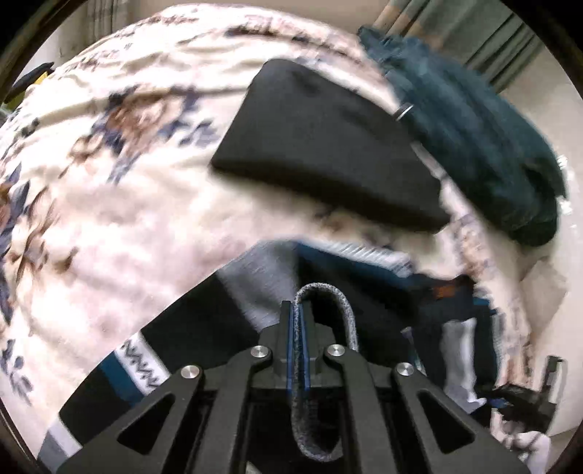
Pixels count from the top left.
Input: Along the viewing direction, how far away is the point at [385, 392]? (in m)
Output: 0.061
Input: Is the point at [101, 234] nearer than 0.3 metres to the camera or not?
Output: Yes.
